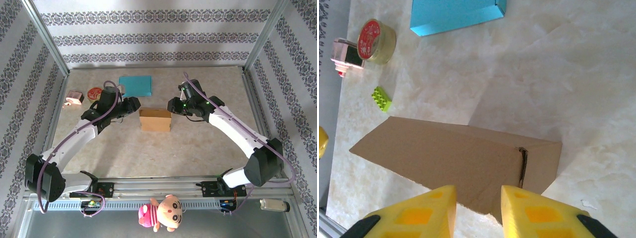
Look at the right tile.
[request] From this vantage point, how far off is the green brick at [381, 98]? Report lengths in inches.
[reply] 17.7 in
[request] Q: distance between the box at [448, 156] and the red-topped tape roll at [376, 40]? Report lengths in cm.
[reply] 40.4 cm
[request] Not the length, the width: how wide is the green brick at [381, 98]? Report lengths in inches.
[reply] 1.3 in
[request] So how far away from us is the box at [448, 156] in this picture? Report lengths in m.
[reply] 0.161 m
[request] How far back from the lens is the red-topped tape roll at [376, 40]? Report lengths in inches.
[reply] 17.2 in
